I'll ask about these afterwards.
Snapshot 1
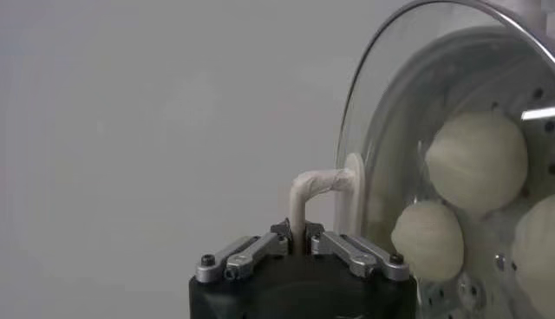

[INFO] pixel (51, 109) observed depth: 448 millimetres.
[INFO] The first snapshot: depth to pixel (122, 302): 472 millimetres.
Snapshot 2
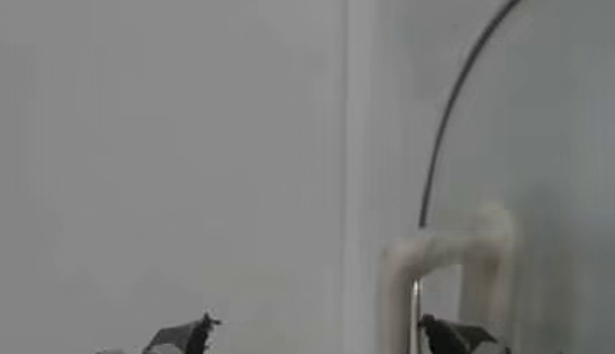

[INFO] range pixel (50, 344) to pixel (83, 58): 289 millimetres.
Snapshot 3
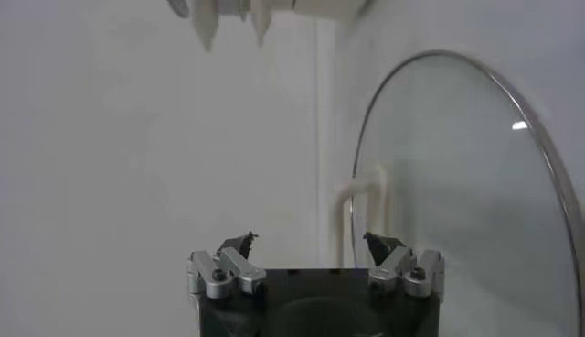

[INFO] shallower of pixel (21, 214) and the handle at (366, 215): The handle at (366, 215).
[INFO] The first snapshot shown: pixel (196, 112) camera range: 469 millimetres.
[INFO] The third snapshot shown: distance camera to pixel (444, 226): 225 millimetres.
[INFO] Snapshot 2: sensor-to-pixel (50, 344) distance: 560 millimetres.
